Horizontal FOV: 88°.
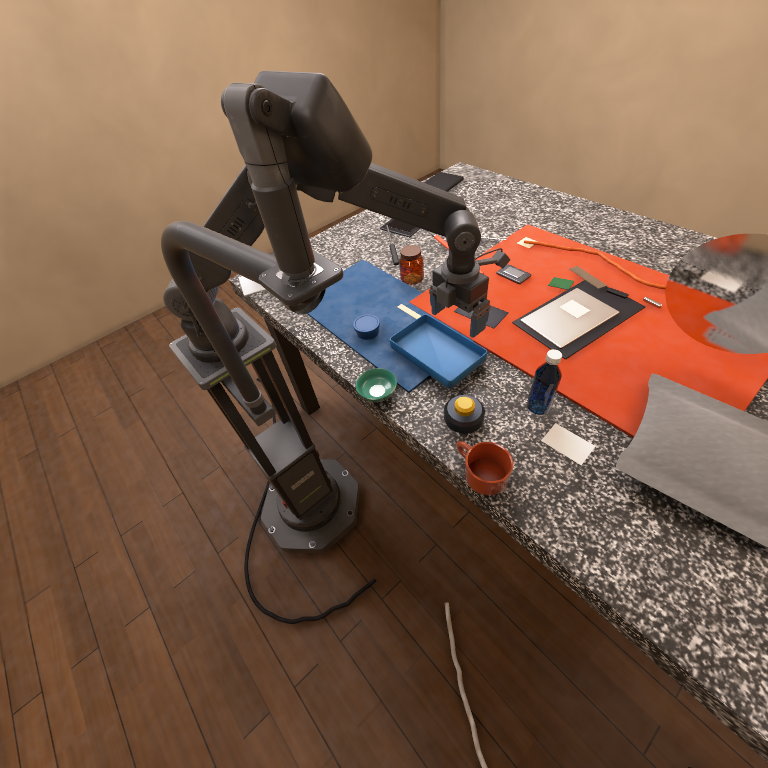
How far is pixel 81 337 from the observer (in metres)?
2.405

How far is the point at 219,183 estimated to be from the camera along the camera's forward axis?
2462 mm

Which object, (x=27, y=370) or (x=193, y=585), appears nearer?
(x=193, y=585)

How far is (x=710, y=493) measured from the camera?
0.712m

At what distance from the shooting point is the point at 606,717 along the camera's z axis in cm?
111.1

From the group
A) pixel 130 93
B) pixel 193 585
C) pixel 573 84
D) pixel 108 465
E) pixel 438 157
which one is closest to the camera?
pixel 193 585

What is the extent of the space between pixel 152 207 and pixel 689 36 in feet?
9.692

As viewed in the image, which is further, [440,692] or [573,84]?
[573,84]

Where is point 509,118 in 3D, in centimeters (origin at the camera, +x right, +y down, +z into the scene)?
(91.0, -192.5, 288.0)

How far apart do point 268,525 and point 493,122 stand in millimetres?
3170

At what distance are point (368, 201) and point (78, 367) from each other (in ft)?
7.941

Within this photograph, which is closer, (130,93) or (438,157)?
(130,93)

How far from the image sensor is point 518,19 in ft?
8.161

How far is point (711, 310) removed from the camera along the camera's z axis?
83.9 centimetres

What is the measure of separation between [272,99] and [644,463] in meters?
0.821

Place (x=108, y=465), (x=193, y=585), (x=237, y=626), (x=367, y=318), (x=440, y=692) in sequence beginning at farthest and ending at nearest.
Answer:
(x=108, y=465) → (x=193, y=585) → (x=237, y=626) → (x=440, y=692) → (x=367, y=318)

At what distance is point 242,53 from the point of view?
219.0 centimetres

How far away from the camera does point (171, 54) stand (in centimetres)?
199.8

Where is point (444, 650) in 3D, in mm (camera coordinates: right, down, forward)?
(190, 839, 1250)

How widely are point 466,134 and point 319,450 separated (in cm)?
289.3

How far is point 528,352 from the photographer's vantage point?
3.300ft

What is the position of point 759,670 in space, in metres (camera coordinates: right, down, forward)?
(0.542, 0.414, 0.574)

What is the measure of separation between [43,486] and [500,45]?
3680 mm
